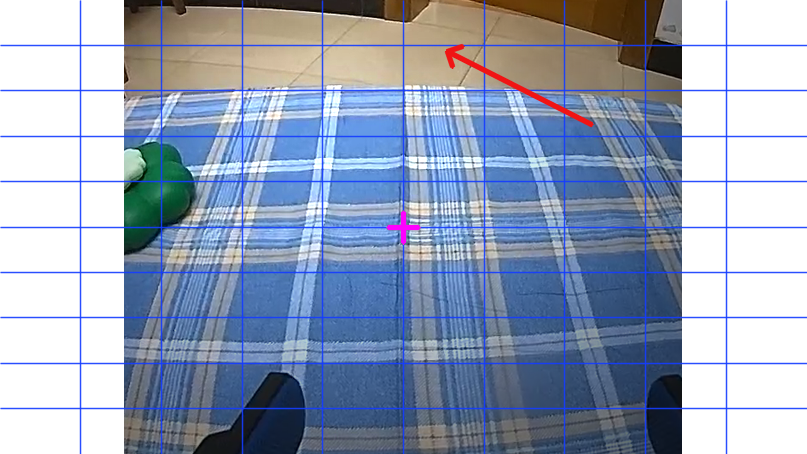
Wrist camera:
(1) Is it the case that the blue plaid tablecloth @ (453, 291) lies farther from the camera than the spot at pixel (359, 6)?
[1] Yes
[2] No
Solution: [2]
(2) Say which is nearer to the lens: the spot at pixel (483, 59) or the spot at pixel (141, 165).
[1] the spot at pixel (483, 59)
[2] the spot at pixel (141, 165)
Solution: [2]
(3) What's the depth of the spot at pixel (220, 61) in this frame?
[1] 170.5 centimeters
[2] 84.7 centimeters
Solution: [1]
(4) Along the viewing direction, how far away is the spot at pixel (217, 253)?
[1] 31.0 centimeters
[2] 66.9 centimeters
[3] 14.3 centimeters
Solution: [1]
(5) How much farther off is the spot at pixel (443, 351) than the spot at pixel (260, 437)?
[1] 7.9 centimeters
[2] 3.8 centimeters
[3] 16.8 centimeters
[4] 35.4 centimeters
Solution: [3]
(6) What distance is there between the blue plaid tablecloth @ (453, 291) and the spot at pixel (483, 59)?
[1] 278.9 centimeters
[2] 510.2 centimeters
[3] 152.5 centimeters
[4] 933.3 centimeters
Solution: [3]
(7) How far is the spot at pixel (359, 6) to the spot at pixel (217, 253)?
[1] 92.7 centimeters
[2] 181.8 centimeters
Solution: [2]
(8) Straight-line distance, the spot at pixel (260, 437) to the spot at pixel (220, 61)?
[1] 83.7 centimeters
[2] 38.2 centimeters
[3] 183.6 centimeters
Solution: [3]
